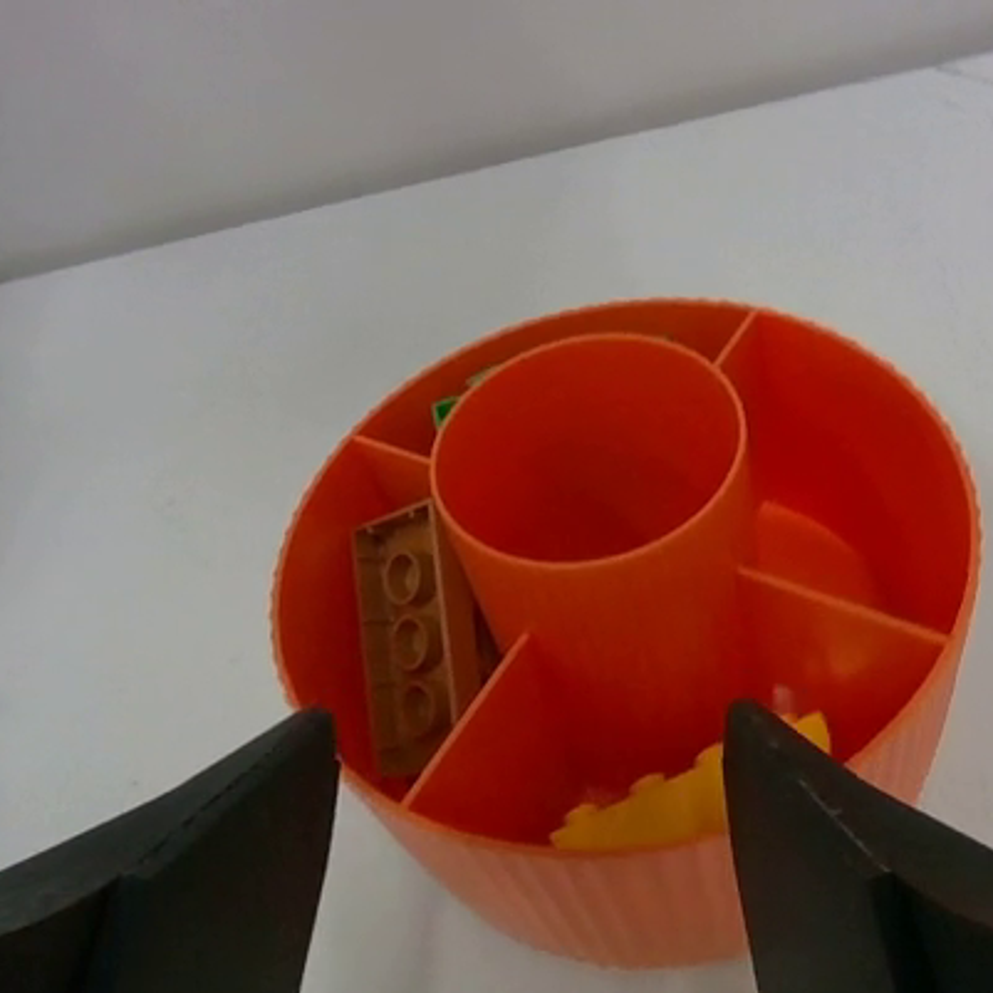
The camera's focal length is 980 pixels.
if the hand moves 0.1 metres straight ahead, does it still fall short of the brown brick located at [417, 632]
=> No
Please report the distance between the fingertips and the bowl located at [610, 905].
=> 0.049 metres
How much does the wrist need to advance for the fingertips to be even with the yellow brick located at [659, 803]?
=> 0.011 metres
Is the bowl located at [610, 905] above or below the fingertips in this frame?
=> Below
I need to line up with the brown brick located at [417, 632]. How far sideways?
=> Left: 0.030 metres
